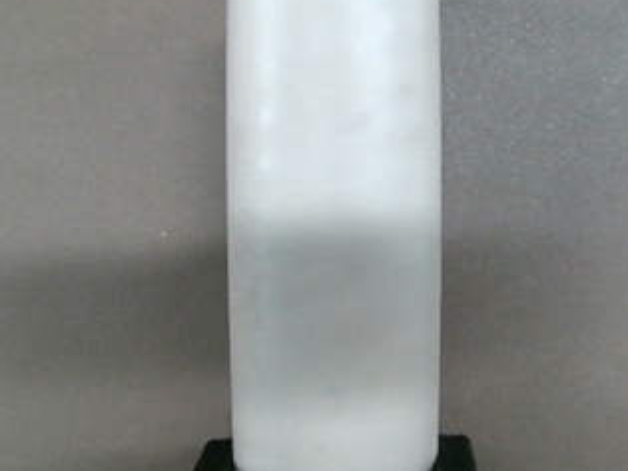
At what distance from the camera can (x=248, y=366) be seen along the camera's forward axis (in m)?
0.141

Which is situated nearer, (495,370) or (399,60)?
(399,60)

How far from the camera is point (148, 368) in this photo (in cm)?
19.8

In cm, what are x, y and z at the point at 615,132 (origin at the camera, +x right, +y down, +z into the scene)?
(7.2, -2.5, 17.9)

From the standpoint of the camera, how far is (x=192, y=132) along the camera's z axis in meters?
0.193

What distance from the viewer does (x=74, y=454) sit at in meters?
0.202

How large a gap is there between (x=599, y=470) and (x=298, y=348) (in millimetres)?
96

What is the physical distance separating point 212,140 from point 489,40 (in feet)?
0.236

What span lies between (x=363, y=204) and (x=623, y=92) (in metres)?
0.086

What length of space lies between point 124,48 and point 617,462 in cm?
15.8

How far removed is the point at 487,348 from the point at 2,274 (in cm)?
12.2

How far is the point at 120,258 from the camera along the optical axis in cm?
19.7

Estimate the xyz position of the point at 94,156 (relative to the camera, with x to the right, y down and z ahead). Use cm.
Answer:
(-5.4, -2.0, 19.7)

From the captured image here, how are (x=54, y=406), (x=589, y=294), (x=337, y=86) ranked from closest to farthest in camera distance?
(x=337, y=86)
(x=589, y=294)
(x=54, y=406)

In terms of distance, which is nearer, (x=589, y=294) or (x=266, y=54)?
(x=266, y=54)

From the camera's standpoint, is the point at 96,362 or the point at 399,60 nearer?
the point at 399,60

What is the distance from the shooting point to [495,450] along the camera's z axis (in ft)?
0.615

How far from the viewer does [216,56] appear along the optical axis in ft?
0.627

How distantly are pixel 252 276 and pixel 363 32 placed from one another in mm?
46

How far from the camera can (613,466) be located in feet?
0.603

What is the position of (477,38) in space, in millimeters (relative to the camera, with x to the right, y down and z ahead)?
(40, -48, 182)

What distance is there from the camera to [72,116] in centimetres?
19.7

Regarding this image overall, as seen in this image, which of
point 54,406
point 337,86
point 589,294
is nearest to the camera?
point 337,86
